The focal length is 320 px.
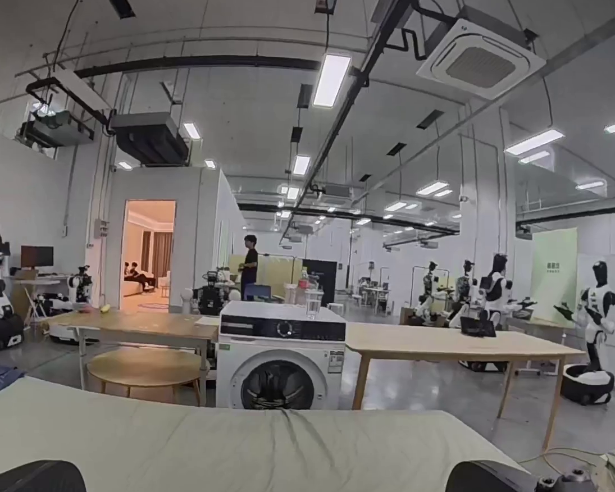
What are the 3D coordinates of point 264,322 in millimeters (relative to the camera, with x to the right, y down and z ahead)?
(-188, 332, 1362)

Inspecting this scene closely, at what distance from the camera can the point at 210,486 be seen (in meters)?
0.520

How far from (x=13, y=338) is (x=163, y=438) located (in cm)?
338.3

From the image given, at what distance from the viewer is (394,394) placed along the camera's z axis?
281.7cm

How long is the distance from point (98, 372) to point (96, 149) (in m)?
5.507

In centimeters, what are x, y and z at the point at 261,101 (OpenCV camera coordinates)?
(-98.5, -346.8, 714.7)

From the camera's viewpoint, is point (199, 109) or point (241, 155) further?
point (241, 155)

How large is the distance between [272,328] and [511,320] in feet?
13.653

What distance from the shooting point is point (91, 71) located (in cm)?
330.5

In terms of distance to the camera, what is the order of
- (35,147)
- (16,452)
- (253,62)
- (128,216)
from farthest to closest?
(128,216)
(35,147)
(253,62)
(16,452)

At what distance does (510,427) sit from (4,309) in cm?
518.4

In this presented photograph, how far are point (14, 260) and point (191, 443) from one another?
5.348 meters

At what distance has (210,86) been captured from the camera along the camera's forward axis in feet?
20.962

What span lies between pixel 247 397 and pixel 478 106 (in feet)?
23.260

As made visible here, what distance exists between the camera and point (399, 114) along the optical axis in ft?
24.373

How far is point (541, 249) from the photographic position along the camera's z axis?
172.79 inches

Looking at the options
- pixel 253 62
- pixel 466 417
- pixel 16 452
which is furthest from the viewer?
pixel 253 62

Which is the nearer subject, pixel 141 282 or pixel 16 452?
pixel 16 452

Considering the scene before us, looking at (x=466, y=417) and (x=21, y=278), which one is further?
(x=21, y=278)

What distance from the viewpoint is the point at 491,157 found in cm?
619.0

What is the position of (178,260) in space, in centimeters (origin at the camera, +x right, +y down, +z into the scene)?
(-256.2, 23.0, 602.3)

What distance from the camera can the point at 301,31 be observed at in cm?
371.2

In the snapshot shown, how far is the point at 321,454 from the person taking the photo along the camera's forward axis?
2.340 feet
